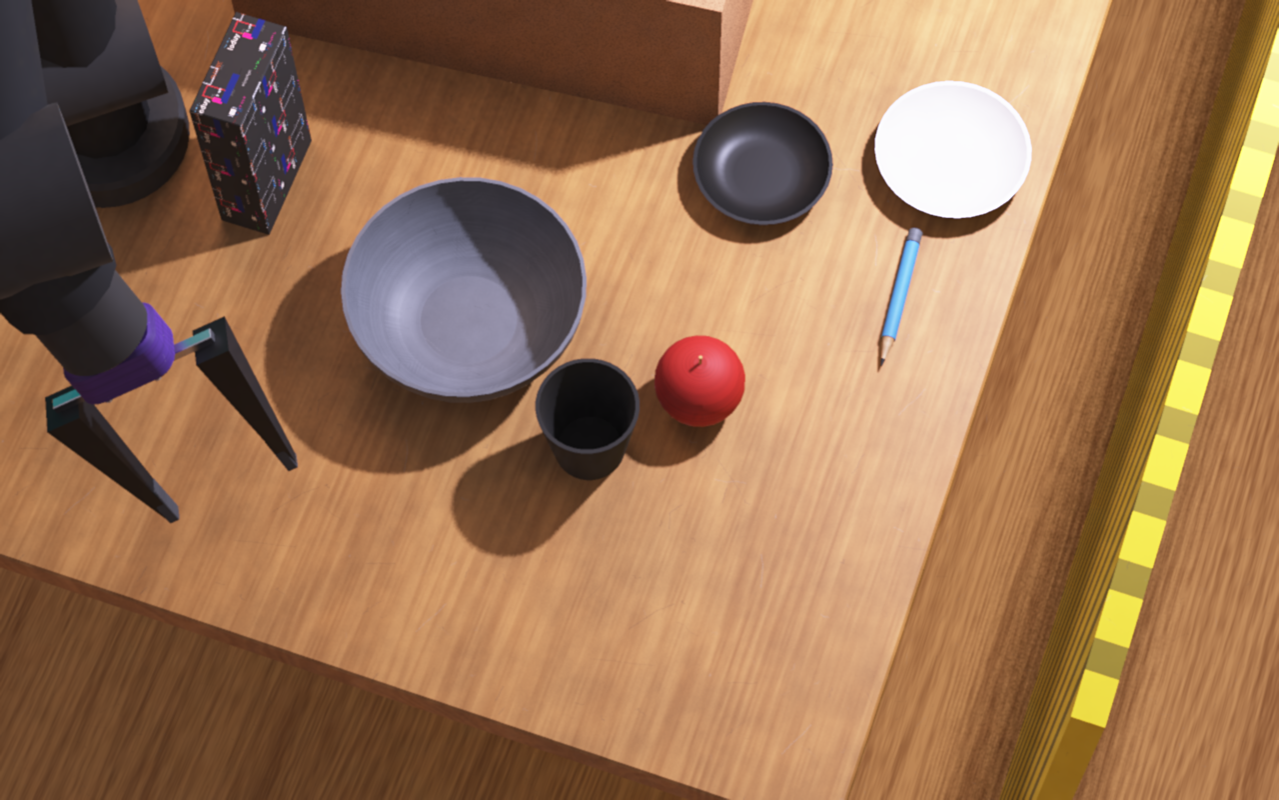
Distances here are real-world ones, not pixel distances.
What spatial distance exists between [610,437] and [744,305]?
153 mm

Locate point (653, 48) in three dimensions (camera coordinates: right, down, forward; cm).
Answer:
(1.1, -26.8, 218.5)

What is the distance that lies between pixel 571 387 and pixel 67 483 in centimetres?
38.6

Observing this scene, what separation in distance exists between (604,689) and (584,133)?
463 millimetres

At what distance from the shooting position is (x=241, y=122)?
2.078 metres

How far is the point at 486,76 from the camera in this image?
228.9 cm

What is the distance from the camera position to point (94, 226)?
1.630 metres

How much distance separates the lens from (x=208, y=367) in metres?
1.759

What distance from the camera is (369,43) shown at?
228.9 centimetres

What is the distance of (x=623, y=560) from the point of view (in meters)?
2.117

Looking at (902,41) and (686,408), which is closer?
(686,408)

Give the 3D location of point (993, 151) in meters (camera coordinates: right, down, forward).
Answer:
(0.279, -0.196, 2.253)

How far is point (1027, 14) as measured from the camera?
2311 mm

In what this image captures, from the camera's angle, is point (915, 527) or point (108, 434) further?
point (915, 527)

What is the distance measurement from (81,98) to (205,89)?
0.101 meters

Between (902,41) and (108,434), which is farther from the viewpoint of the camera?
(902,41)

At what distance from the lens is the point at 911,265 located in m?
2.206
